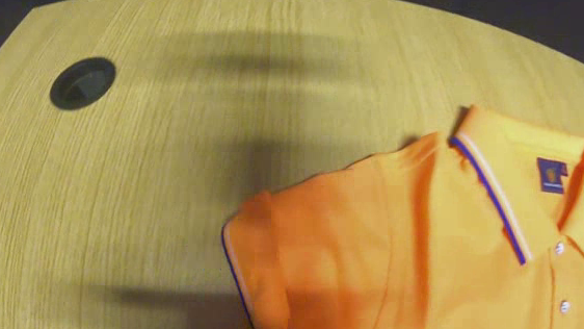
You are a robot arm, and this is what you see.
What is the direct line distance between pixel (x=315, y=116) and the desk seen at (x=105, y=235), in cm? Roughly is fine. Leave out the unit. 15
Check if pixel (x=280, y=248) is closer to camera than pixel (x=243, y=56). Yes.
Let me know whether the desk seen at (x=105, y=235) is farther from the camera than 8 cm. Yes.
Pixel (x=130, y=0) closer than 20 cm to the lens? No.
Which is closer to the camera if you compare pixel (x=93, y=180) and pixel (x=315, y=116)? pixel (x=93, y=180)
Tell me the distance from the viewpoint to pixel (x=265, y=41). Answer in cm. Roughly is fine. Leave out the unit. 25
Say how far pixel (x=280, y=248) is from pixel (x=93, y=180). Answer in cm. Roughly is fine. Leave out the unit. 13
